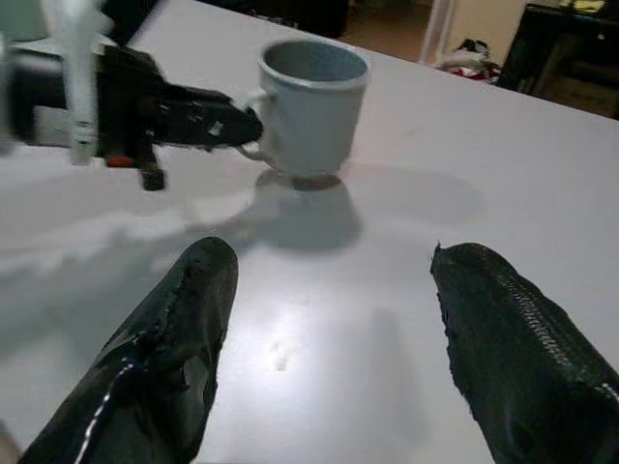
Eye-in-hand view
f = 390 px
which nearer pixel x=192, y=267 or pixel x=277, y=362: pixel x=192, y=267
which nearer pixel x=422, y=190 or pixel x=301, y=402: pixel x=301, y=402
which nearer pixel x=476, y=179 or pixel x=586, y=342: pixel x=586, y=342
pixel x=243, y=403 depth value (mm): 186
